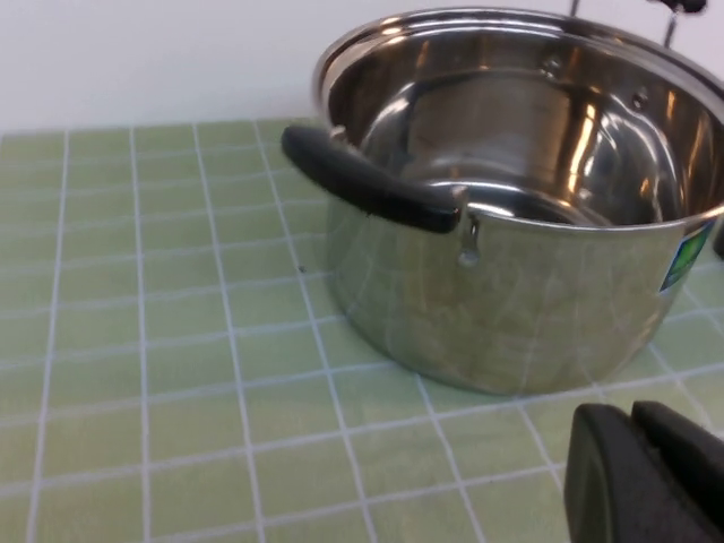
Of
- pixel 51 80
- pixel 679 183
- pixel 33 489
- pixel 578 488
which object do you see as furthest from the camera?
pixel 51 80

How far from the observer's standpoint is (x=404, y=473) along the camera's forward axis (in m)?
0.359

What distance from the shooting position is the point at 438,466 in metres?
0.364

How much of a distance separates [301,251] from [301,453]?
170mm

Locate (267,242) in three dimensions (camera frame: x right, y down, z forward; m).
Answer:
(-0.066, -0.028, 0.497)

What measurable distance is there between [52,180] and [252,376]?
0.862ft

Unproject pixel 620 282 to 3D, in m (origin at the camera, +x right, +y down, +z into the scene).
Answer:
(0.126, 0.001, 0.330)

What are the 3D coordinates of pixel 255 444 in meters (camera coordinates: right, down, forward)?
(-0.055, 0.088, 0.367)

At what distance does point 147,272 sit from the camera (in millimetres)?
465

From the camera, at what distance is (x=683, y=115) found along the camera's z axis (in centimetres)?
42.0

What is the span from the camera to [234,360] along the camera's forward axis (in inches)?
16.14

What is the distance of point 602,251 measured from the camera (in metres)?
0.309

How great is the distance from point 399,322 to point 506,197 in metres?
0.189

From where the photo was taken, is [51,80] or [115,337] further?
[51,80]

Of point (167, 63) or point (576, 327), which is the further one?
point (167, 63)

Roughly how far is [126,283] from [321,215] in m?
0.153

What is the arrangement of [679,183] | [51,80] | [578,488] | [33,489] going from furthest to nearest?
[51,80] → [679,183] → [33,489] → [578,488]

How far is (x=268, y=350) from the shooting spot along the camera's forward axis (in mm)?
418

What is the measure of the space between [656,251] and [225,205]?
323 millimetres

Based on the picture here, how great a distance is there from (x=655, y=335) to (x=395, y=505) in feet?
0.716

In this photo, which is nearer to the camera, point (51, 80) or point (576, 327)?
point (576, 327)

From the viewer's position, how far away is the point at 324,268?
0.479 metres

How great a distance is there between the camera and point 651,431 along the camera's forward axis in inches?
3.89
